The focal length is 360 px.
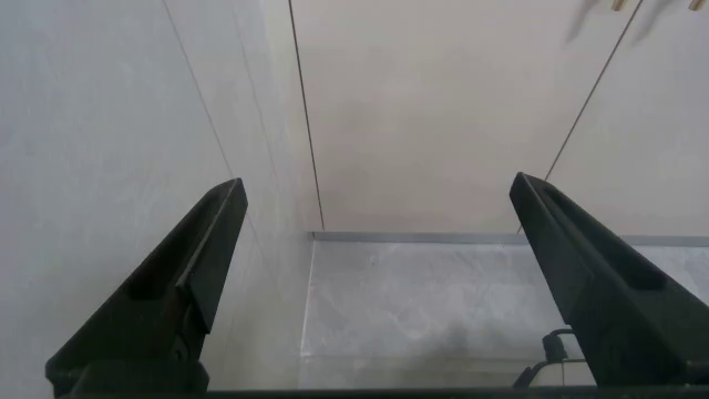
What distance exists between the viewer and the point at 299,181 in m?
0.599

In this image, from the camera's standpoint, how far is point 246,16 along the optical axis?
1.074 ft

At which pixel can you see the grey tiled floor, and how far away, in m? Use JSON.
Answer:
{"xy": [444, 310], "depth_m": 0.736}

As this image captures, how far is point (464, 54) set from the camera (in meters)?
0.422

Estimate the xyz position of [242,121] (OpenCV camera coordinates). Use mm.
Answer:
(-101, -76, 328)

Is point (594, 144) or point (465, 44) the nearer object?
point (465, 44)

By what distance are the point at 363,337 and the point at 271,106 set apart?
1.572 ft

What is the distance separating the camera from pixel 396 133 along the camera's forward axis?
1.719 feet

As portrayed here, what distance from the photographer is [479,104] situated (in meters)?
0.485

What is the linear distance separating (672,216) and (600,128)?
33.2 cm

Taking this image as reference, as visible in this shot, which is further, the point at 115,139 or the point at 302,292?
the point at 302,292

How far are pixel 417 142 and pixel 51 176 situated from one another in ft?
1.509

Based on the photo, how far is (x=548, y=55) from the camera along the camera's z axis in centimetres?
42.4

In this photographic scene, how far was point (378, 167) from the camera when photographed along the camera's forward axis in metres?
0.583

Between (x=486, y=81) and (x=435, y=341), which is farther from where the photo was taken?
(x=435, y=341)

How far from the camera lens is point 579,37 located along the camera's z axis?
404 mm

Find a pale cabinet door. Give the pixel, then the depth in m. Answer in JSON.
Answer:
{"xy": [444, 122], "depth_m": 0.509}

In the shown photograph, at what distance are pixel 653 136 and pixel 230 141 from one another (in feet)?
1.953

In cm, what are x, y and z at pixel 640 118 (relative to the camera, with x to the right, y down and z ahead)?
(40.6, -12.2, 50.6)
